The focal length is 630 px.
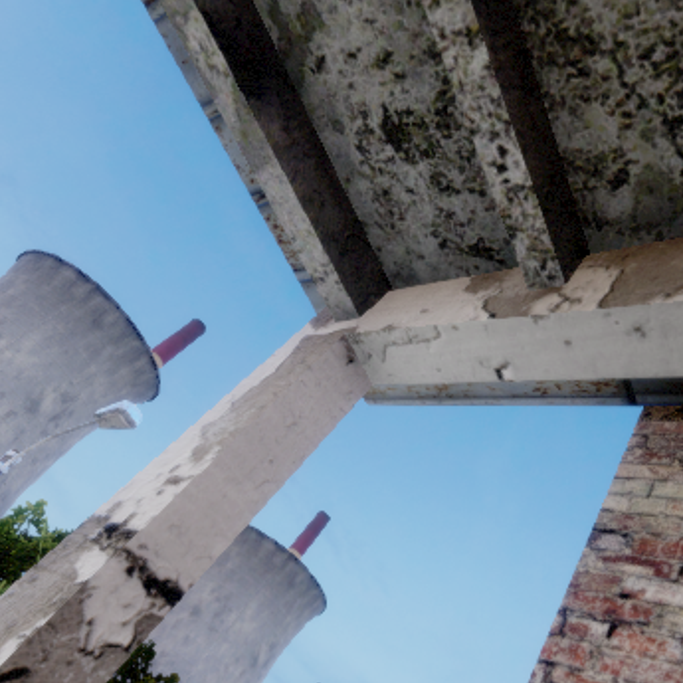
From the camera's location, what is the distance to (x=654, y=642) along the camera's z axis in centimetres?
175

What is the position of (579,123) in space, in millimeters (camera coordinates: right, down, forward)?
(885, -805, 2263)

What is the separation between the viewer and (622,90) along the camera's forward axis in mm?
2116

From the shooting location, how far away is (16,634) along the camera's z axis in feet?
6.80

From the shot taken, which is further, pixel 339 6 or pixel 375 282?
pixel 375 282

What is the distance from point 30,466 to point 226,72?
288ft

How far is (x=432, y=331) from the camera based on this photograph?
2.62 metres

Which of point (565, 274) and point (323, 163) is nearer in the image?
point (565, 274)

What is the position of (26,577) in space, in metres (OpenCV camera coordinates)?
(-1.05, 0.81, 2.37)

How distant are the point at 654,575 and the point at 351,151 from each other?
2124 mm

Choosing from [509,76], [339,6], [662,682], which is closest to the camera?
[662,682]

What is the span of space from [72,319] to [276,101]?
87.5 m

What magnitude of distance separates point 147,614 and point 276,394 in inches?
36.5

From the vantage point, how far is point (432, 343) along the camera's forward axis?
8.74 feet

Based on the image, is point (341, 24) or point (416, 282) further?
point (416, 282)

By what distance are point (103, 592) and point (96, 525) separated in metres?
0.34

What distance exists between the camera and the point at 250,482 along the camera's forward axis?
2574 millimetres

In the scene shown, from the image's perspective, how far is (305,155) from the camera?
9.47 feet

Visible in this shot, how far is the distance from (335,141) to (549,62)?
103 cm

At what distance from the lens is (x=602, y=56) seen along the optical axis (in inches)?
82.6

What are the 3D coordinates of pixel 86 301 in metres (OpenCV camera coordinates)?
(-30.32, -4.58, 85.56)

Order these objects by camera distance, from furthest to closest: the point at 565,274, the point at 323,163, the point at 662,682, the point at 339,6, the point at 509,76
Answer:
1. the point at 323,163
2. the point at 339,6
3. the point at 565,274
4. the point at 509,76
5. the point at 662,682

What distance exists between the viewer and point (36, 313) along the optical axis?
83507mm
